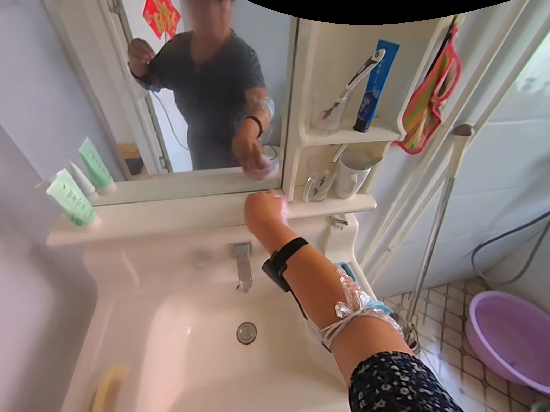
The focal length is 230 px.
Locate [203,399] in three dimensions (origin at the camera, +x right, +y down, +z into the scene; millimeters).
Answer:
(-203, 552, 662)

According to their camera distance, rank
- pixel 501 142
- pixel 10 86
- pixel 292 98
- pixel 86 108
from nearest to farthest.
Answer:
pixel 292 98
pixel 10 86
pixel 86 108
pixel 501 142

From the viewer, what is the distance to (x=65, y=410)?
19.21 inches

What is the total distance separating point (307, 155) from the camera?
1.880ft

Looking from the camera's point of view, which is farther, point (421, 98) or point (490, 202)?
point (490, 202)

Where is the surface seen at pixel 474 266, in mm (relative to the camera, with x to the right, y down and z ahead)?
(1128, 344, 1310)

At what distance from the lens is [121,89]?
156.2 centimetres

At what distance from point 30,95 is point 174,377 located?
88.7 cm

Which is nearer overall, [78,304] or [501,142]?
[78,304]

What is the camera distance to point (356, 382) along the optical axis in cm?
23.9

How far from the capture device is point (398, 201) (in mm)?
811

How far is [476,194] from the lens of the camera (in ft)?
3.768

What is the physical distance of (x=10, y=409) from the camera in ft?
1.747

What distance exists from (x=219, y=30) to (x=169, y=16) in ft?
3.937

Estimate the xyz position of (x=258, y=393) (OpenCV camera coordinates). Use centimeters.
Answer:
(-4.9, 54.5, 67.6)

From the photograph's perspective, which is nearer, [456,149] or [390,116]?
[390,116]

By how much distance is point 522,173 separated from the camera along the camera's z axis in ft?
2.973

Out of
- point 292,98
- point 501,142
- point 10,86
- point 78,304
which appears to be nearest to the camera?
point 292,98

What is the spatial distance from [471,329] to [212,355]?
140.5cm

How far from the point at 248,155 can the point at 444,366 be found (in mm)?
1487

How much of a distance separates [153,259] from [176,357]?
28.7 cm

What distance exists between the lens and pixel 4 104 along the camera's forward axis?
552 millimetres

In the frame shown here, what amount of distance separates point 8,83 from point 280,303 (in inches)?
37.67
